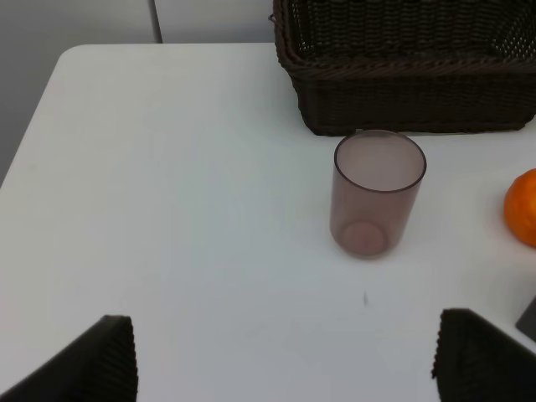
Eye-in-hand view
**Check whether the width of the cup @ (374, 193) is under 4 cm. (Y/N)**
N

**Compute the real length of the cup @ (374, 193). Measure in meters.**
0.106 m

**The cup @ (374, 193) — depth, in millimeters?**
364 mm

